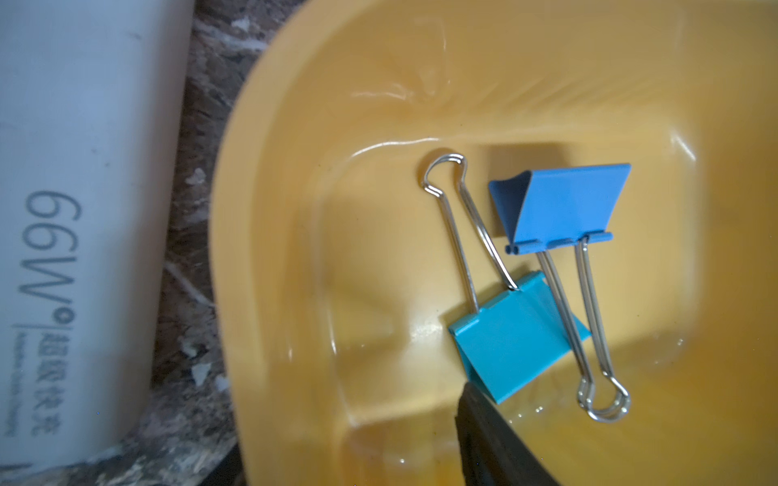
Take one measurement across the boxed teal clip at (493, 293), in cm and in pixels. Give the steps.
Real size ≈ 9.5 cm
Edge pixels: (440, 157), (528, 382)
Size in pixels = √((528 − 440)² + (382 − 157)²) = 242 px
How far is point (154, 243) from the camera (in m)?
0.083
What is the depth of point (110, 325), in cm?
7.4
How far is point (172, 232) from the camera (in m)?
0.096
